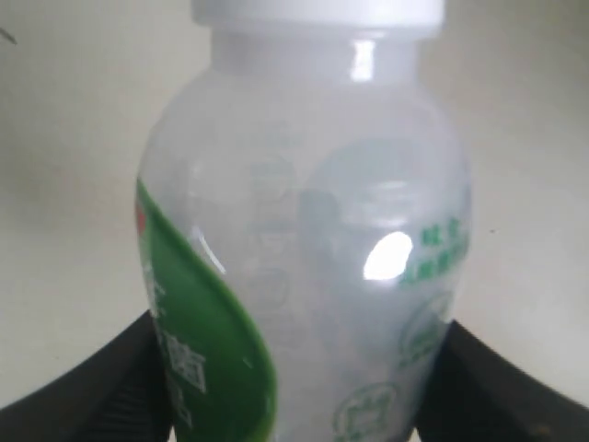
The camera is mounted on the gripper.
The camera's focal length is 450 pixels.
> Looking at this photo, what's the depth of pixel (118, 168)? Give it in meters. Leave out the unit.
0.235
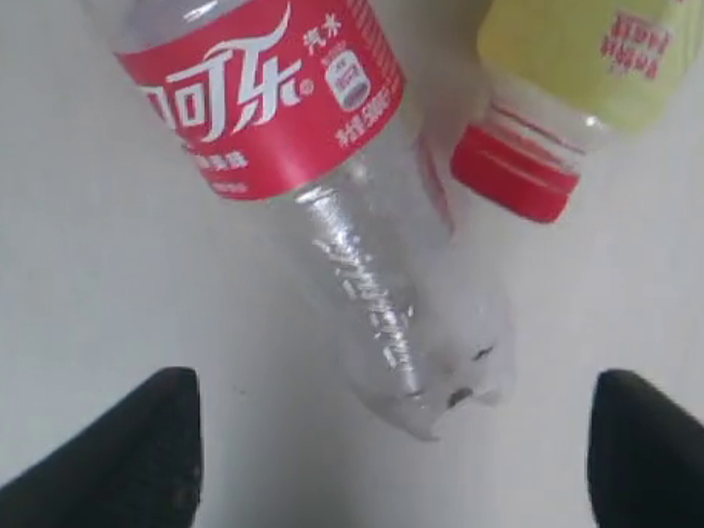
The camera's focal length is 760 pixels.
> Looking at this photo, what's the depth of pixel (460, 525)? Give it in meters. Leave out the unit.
0.363
